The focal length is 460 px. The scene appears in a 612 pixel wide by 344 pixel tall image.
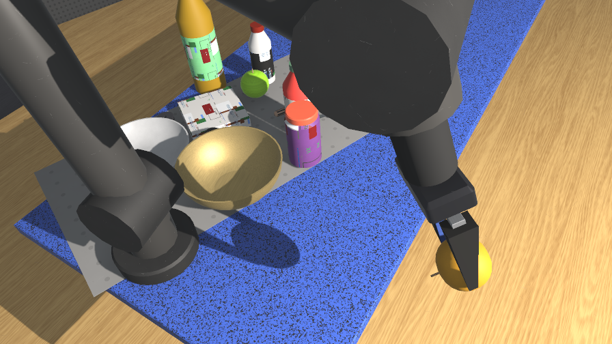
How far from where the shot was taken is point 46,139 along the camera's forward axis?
85.07 inches

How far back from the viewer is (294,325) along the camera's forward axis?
677 mm

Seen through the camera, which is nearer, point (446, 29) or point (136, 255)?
point (446, 29)

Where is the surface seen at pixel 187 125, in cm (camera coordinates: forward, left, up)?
(97.3, 25.3, 10.0)

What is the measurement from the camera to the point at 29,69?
497mm

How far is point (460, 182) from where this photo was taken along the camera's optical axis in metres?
0.392

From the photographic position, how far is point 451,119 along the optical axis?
97.8 cm

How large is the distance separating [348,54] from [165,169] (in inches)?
18.33

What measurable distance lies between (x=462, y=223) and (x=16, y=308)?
166.0cm

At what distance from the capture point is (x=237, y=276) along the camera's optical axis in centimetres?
74.2

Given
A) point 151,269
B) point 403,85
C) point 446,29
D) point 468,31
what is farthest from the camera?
point 468,31

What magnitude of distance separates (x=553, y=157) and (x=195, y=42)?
61.42 inches

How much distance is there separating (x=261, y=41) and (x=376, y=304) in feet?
2.067

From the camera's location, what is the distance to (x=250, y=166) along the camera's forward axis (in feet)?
2.967

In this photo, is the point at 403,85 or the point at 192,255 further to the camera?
the point at 192,255

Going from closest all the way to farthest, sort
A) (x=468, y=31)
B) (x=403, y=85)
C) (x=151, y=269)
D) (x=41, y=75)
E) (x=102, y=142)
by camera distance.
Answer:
(x=403, y=85)
(x=41, y=75)
(x=102, y=142)
(x=151, y=269)
(x=468, y=31)

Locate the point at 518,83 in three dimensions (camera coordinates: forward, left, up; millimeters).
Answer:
(2237, -1042, 435)

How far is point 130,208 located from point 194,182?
23.5cm

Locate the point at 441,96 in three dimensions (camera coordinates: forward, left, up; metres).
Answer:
(0.285, -0.085, 0.047)

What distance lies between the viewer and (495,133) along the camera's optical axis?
2.001 metres

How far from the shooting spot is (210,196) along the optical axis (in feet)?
2.809

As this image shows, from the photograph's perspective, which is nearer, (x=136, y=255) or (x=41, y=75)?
(x=41, y=75)

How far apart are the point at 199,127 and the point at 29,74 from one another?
472 mm
